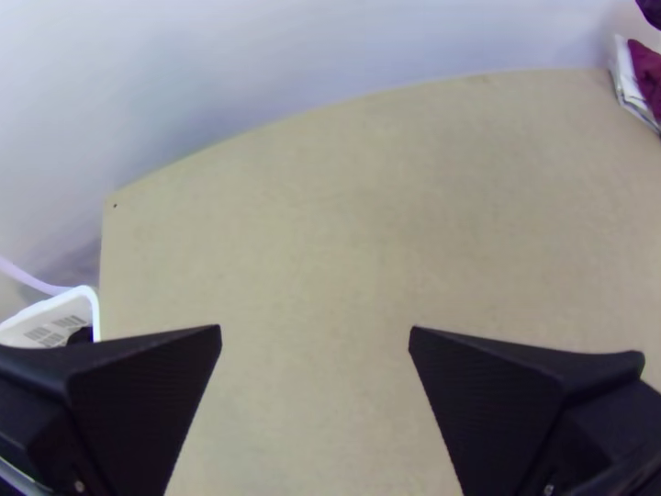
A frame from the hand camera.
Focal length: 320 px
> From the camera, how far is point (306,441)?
24.2 centimeters
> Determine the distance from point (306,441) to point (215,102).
45.1 centimeters
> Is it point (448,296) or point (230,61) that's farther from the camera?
point (230,61)
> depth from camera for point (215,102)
41.5 centimeters
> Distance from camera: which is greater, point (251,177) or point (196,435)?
point (251,177)
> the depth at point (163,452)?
6.0 centimeters
